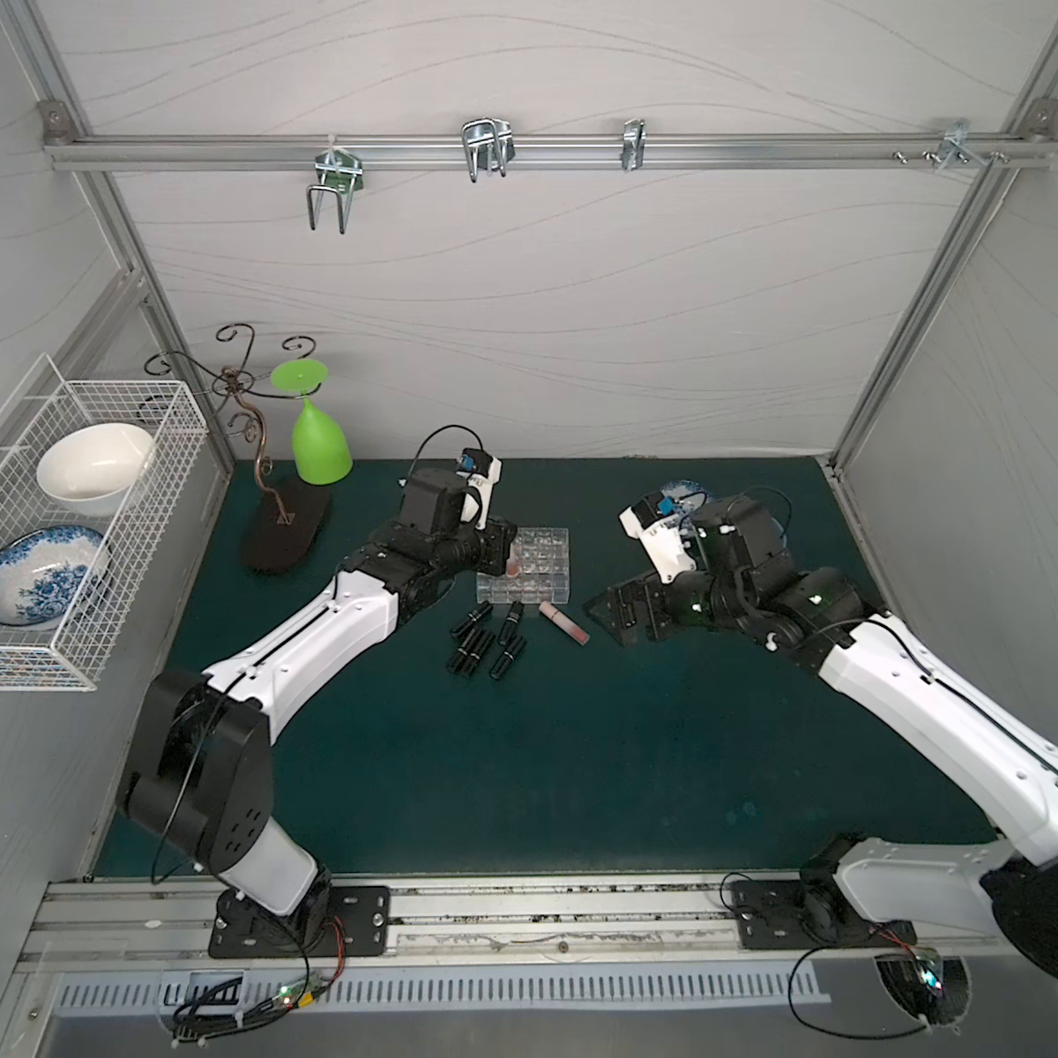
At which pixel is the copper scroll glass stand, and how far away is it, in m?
(283, 532), 1.114 m
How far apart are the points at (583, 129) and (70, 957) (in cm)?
116.4
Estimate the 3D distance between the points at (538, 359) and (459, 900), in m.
0.816
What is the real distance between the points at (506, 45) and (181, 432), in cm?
60.0
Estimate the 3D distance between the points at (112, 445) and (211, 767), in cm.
45.1
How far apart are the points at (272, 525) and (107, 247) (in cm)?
47.0
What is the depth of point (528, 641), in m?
0.989
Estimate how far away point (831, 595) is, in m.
0.534
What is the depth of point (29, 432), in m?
0.712
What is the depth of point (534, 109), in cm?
82.0
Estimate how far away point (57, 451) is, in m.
0.717
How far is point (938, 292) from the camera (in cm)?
98.5
